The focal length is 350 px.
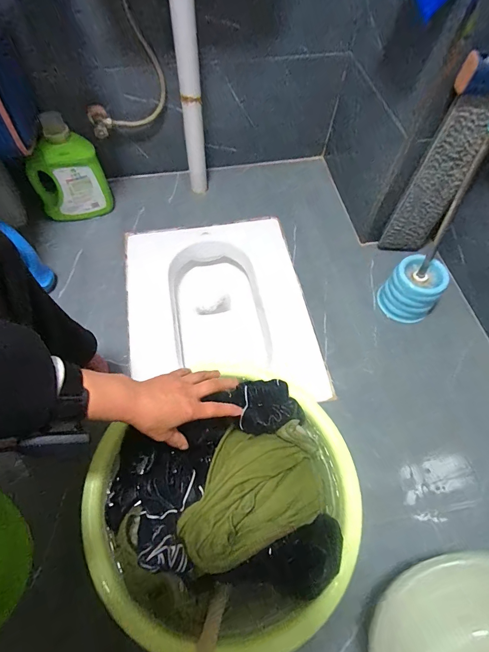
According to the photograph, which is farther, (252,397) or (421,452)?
(421,452)

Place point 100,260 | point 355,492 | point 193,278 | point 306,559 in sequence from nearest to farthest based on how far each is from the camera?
1. point 306,559
2. point 355,492
3. point 100,260
4. point 193,278

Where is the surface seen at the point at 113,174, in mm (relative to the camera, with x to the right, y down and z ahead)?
(-400, -459, 1063)

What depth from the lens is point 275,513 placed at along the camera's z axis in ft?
1.54

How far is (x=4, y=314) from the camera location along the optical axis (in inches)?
13.64

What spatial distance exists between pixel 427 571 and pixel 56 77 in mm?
1217

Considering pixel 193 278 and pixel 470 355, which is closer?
pixel 470 355

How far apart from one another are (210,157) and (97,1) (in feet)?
1.45

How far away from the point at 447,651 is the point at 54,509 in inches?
24.14

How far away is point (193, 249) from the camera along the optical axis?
994 millimetres

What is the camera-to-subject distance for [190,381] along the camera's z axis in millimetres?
467

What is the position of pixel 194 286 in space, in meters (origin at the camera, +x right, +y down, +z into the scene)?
(-0.150, -0.114, 1.030)

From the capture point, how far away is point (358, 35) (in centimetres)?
89.7

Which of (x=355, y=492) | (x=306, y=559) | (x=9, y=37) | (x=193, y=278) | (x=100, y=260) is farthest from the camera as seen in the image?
(x=193, y=278)

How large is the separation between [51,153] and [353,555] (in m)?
0.97

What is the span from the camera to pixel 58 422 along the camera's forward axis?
1.155 feet

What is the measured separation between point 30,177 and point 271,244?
638 millimetres

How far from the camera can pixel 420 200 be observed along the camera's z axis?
2.686 feet

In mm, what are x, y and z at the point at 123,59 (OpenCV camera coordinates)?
(-290, -631, 839)

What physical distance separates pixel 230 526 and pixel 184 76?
3.248 feet

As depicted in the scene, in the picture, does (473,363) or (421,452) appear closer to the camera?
(421,452)

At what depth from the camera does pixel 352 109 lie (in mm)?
982

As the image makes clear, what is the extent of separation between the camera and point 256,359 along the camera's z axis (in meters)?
1.03
